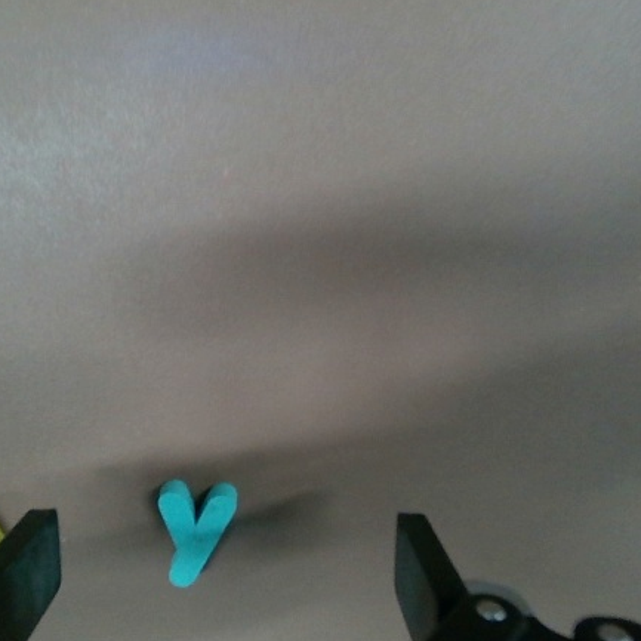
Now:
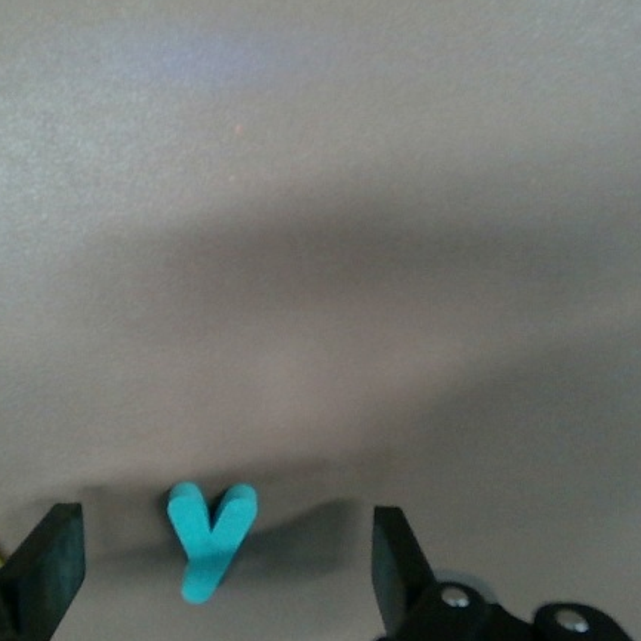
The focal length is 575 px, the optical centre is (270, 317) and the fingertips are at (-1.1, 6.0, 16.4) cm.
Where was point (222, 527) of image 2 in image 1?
[206, 520]
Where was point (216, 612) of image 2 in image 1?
[200, 593]
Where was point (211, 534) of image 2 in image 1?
[196, 526]
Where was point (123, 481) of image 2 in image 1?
[121, 475]
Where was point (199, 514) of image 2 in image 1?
[185, 508]
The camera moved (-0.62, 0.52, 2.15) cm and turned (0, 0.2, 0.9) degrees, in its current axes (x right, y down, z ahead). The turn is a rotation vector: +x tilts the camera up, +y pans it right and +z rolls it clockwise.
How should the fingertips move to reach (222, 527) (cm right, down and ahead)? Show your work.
Match in image 1: (206, 520)
Lens distortion: small
With the camera's turn undone = (206, 520) rotated by (0, -0.2, -0.9) degrees = (207, 521)
Parallax in x = 207 - 222 = -15 px
Pixels from centre = 207 - 270 = -63 px
Depth = (focal length * move right - pixels from centre * move ahead) / parallax = (575 * (-0.62) - (-63) * 2.15) / (-15) = (-356.5 - (-135.45)) / (-15) = -221.05 / (-15) = 14.7 cm
Right of the camera = (x - centre x) * depth / focal length = (222 - 270) * 14.7 / 575 = -1.2 cm
Down from the camera = (y - centre y) * depth / focal length = (527 - 317) * 14.7 / 575 = 5.4 cm
From the fingertips = (right, down, depth) - fingertips = (-1.2, 5.4, 14.7) - (-1.1, 6.0, 16.4) = (-0.1, -0.6, -1.7) cm
Between the fingers? yes
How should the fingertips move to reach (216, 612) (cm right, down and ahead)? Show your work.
Match in image 1: (200, 593)
Lens distortion: small
With the camera's turn undone = (200, 593) rotated by (0, -0.2, -0.9) degrees = (202, 594)
Parallax in y = 594 - 612 = -18 px
Pixels from centre = 594 - 317 = 277 px
Depth = (focal length * move down - pixels from centre * move ahead) / parallax = (575 * 0.52 - 277 * 2.15) / (-18) = (299 - 595.55) / (-18) = -296.55 / (-18) = 16.5 cm
Right of the camera = (x - centre x) * depth / focal length = (216 - 270) * 16.5 / 575 = -1.5 cm
Down from the camera = (y - centre y) * depth / focal length = (612 - 317) * 16.5 / 575 = 8.5 cm
From the fingertips = (right, down, depth) - fingertips = (-1.5, 8.5, 16.5) - (-1.1, 6.0, 16.4) = (-0.4, 2.5, 0.1) cm
Between the fingers? no
